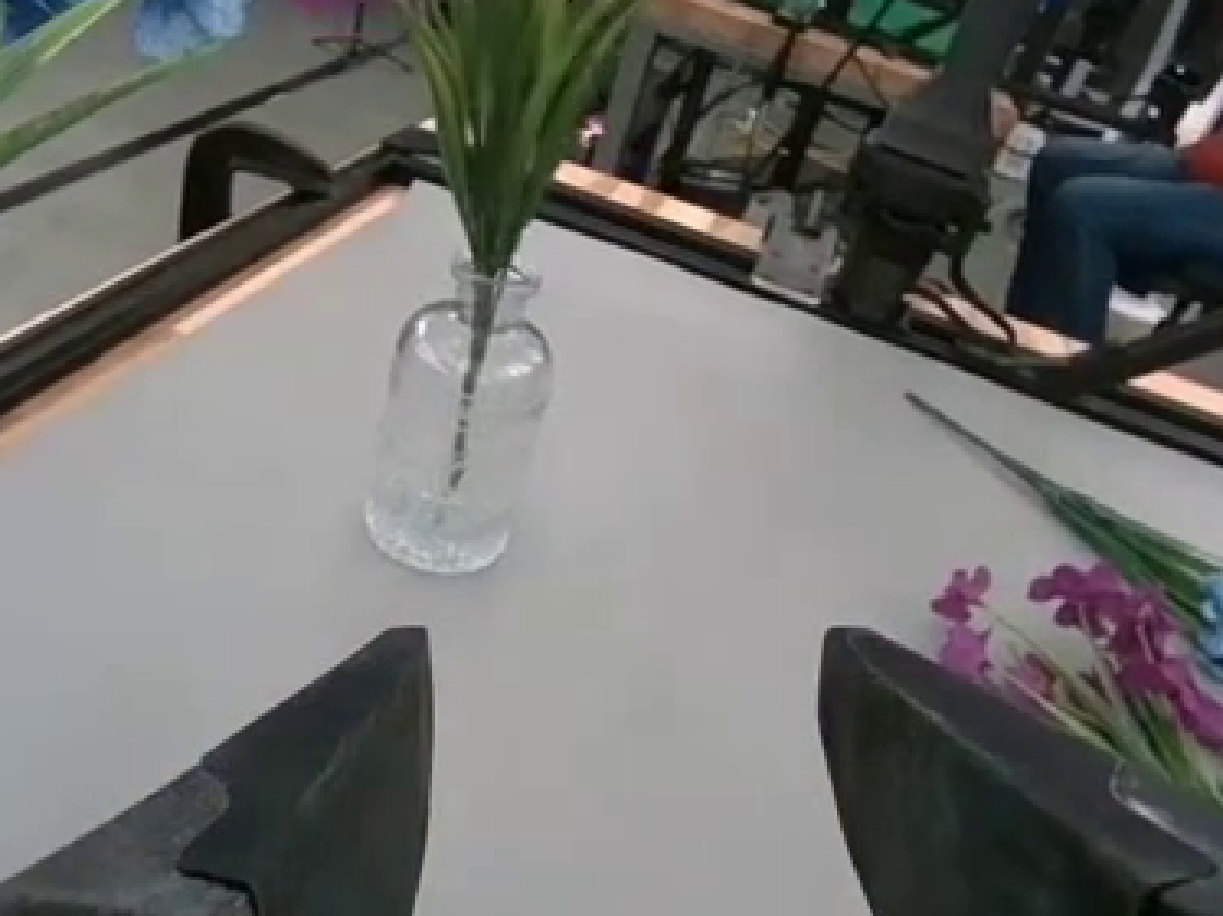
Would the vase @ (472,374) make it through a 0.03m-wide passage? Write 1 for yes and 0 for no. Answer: 0
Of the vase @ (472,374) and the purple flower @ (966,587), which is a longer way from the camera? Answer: purple flower
